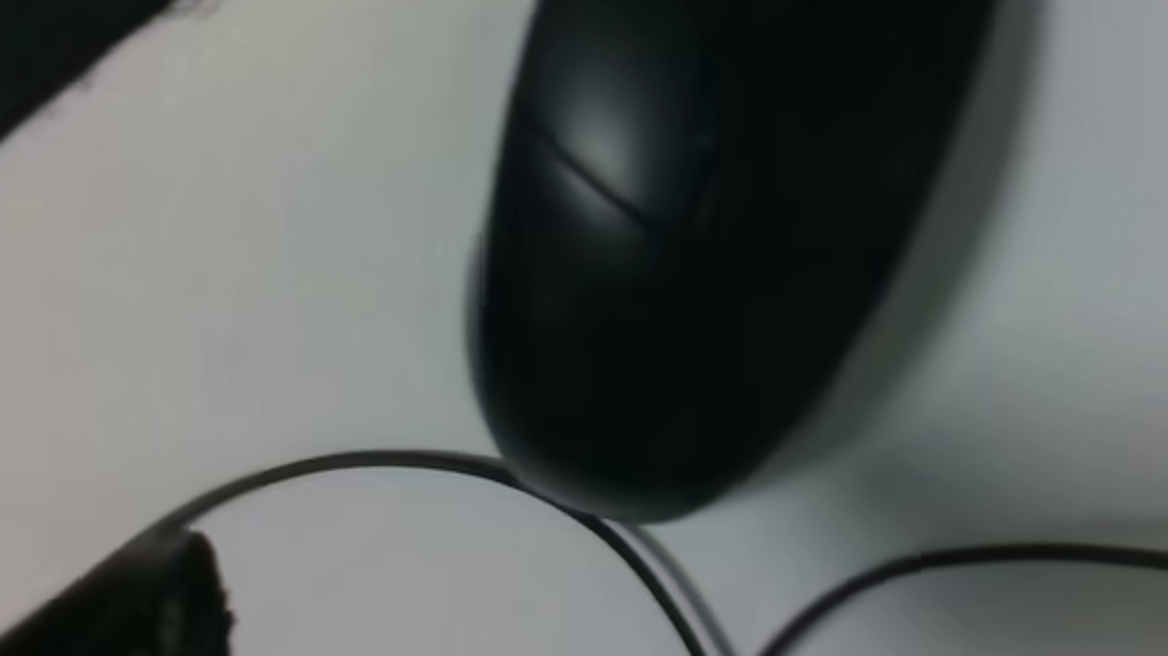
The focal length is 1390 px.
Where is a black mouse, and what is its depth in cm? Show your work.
Position in the image: (760, 28)
Edge pixels: (522, 60), (923, 193)
Size in pixels = sqrt((923 - 522)^2 + (193 - 60)^2) = 422 px
Real size: about 5.6 cm
Depth = focal length * real size / size in pixels = 1390 * 5.6 / 422 = 18.4 cm
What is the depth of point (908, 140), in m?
0.183
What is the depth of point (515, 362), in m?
0.191
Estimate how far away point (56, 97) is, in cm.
21.7
